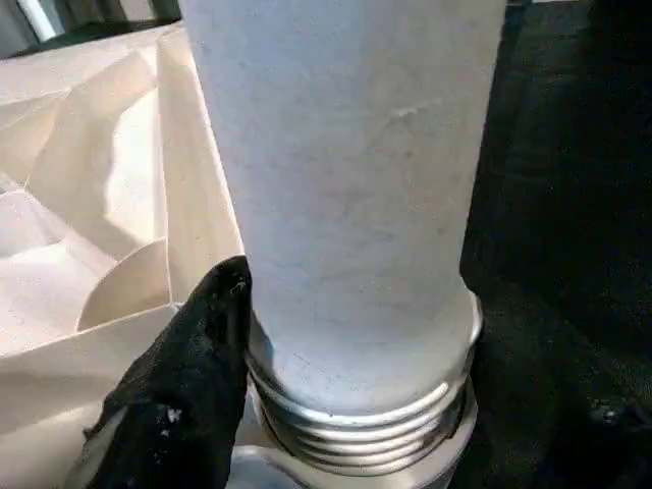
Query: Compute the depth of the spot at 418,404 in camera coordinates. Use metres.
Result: 0.074
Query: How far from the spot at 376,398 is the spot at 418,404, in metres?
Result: 0.008
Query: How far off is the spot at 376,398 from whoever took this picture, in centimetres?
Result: 7.3
